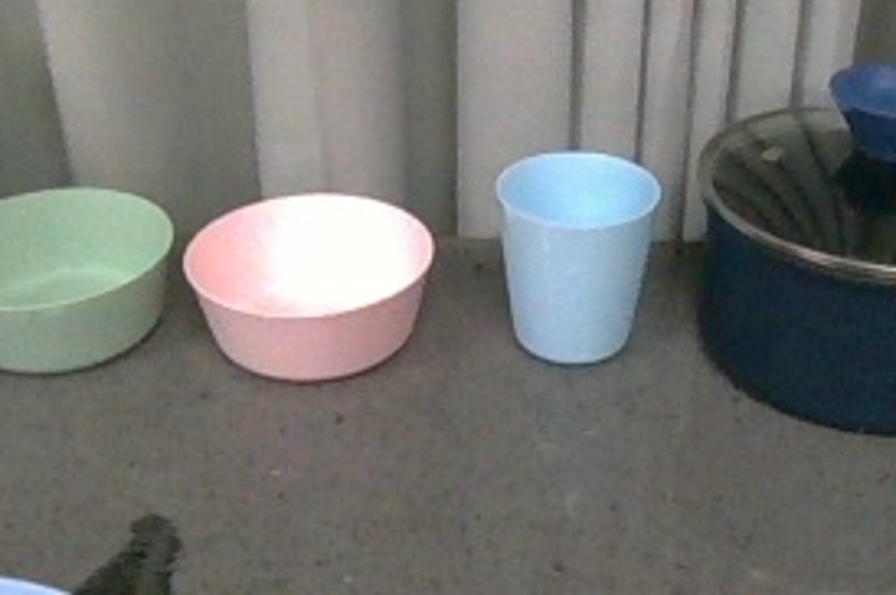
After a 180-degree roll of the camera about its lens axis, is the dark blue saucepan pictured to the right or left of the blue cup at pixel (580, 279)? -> Left.
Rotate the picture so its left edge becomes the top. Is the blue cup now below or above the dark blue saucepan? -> Above.
